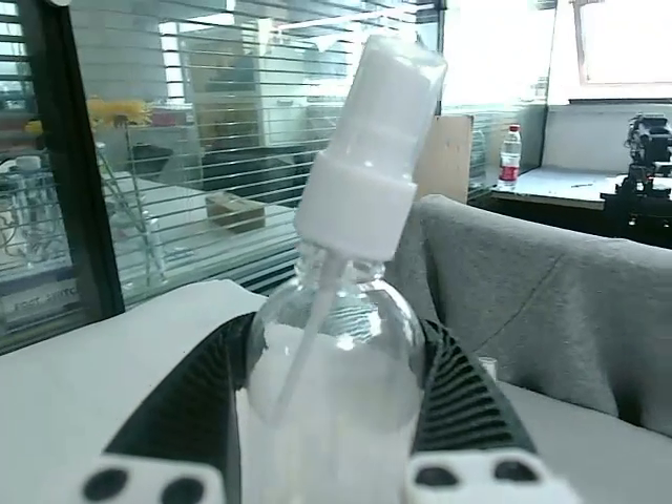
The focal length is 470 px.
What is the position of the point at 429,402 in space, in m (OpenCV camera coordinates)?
(0.017, 0.030, 0.094)

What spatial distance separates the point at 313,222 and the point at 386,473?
0.065m

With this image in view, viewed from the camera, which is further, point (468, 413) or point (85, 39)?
point (85, 39)

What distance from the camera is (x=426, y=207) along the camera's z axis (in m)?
0.562

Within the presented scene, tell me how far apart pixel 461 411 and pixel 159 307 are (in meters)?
0.677

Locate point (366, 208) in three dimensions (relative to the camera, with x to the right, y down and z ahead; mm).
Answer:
(4, -9, 99)

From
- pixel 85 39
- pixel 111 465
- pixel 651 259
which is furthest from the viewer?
pixel 85 39

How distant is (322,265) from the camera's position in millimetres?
106

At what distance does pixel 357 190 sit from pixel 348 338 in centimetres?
3.4

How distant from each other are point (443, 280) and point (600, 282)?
0.577 ft

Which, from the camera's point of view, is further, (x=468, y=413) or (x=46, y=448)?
(x=46, y=448)

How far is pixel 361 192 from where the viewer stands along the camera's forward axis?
9.8 cm

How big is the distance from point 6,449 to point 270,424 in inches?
18.04

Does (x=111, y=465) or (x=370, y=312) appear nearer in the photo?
(x=111, y=465)

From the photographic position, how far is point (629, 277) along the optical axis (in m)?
0.443

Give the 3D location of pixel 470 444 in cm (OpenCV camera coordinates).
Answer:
(2.2, 3.4, 8.4)

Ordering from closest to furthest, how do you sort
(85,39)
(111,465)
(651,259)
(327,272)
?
(111,465) → (327,272) → (651,259) → (85,39)

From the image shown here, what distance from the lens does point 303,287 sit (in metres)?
0.111

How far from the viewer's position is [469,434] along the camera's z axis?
8.5 cm

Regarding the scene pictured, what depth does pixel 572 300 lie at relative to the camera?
0.485m

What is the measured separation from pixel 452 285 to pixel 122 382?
39.6 centimetres

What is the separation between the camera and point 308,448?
0.368 ft

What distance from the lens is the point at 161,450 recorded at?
0.080 m
